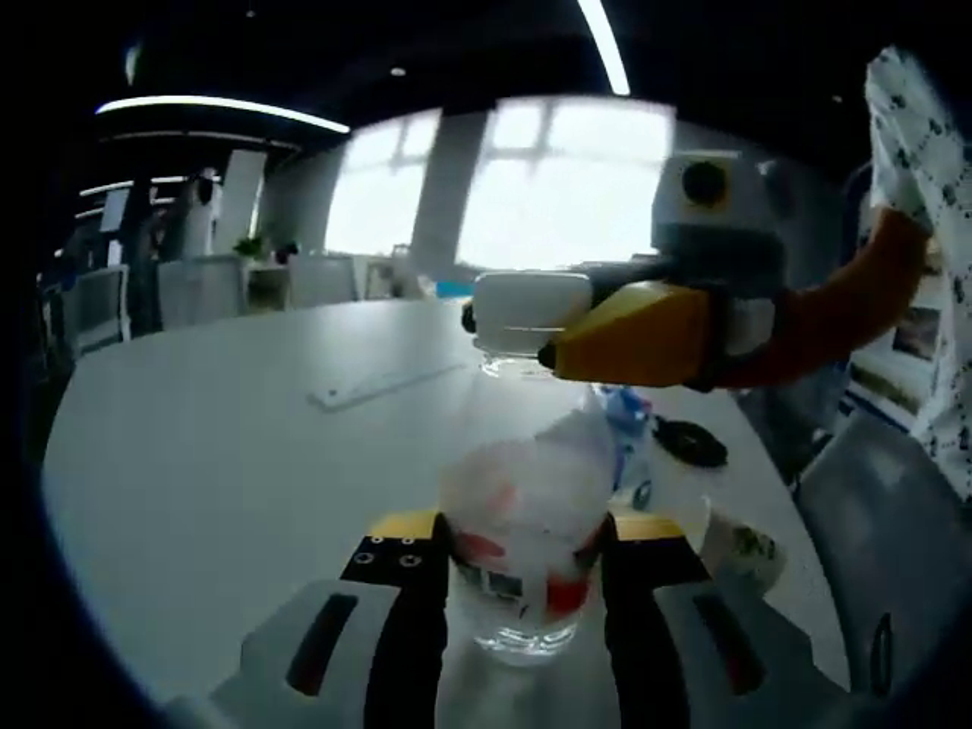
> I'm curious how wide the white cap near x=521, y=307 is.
2.9 centimeters
